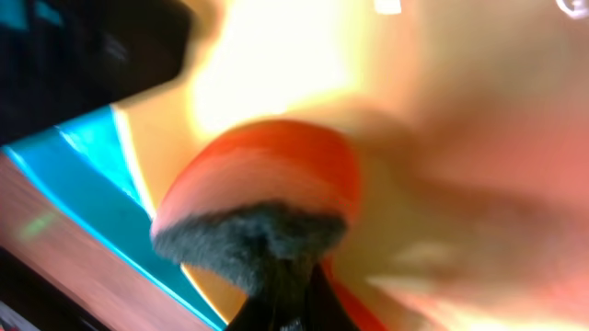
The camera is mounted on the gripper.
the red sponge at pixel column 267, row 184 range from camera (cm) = 7
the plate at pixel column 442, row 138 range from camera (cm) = 6
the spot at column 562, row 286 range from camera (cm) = 7
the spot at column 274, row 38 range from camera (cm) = 6
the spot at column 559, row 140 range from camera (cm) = 5
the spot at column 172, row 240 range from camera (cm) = 8
